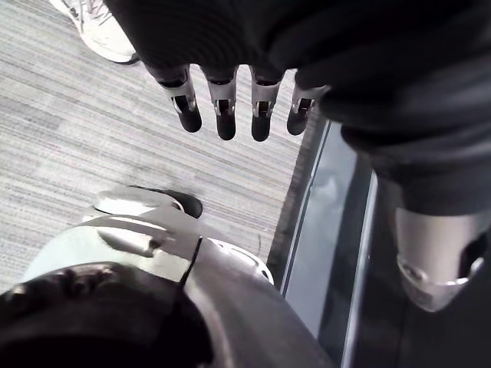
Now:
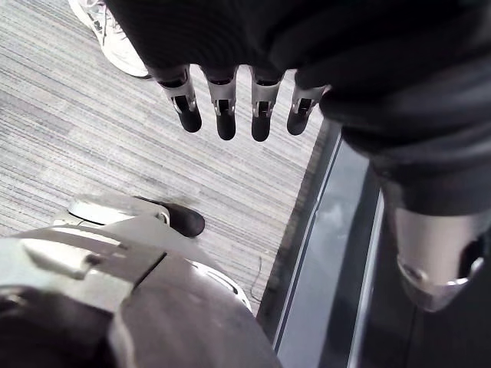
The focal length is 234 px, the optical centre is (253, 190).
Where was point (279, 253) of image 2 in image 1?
[278, 229]
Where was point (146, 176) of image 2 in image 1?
[140, 165]
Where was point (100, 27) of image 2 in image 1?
[76, 14]
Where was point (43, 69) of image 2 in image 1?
[25, 64]
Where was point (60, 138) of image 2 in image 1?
[51, 133]
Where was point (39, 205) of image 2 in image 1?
[38, 201]
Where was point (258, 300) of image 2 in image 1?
hidden
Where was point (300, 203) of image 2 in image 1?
[296, 180]
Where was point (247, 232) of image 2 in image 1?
[245, 212]
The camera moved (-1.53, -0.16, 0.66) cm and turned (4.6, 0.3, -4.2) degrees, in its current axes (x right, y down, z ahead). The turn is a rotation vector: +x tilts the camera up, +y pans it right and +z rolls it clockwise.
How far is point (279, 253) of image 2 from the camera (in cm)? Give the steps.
Same point in image 1: (278, 229)
Lens distortion: small
Without the rotation = (278, 229) rotated by (-4.6, -0.3, 4.2) degrees = (274, 250)
Parallax in x = 274 - 279 = -5 px, too small to triangulate
Depth by eye ≈ 62.6 cm
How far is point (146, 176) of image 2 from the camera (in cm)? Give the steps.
Same point in image 1: (140, 165)
Lens distortion: small
Without the rotation = (140, 165) rotated by (-4.6, -0.3, 4.2) degrees = (141, 176)
Parallax in x = 141 - 146 = -5 px, too small to triangulate
Depth by eye ≈ 55.6 cm
